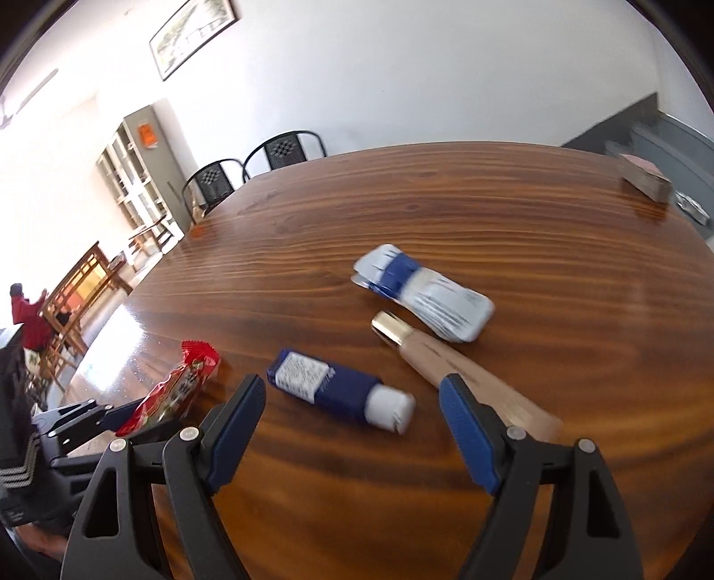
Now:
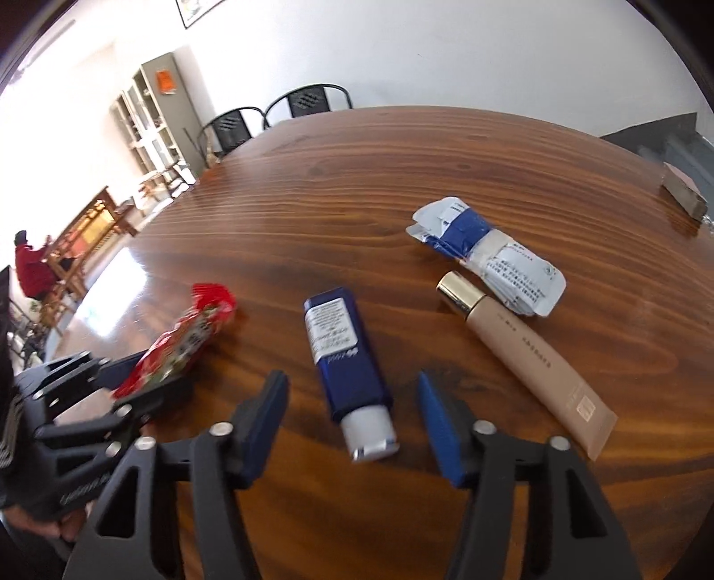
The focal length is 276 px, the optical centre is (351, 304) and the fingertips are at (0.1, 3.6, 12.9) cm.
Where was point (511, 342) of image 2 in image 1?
[437, 368]
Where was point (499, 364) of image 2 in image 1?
[431, 387]
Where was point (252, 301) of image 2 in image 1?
[232, 353]
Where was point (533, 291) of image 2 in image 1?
[456, 319]
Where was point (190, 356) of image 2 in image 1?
[180, 402]
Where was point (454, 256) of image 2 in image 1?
[390, 297]
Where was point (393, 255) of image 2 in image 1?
[344, 301]
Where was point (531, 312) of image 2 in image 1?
[456, 338]
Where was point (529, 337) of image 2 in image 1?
[454, 361]
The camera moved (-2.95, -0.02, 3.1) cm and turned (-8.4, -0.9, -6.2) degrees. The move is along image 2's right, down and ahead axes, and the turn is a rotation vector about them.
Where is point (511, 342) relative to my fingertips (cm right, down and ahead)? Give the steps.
In image 1: (437, 368)
Lens distortion: too large to triangulate
Estimated depth: about 11.5 cm
Right of the camera: about 7.6 cm
Down from the camera: about 1.8 cm
Offset = (right, down, depth) - fingertips = (7.6, 1.8, 11.5) - (0.1, 3.6, 12.9) = (7.5, -1.8, -1.4) cm
Between the fingers? no
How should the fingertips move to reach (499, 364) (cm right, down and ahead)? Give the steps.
In image 1: (431, 387)
Lens distortion: too large to triangulate
Estimated depth: about 12.2 cm
Right of the camera: about 7.4 cm
Down from the camera: about 3.0 cm
Offset = (right, down, depth) - fingertips = (7.4, 3.0, 12.2) - (0.1, 3.6, 12.9) = (7.3, -0.6, -0.7) cm
Between the fingers? no
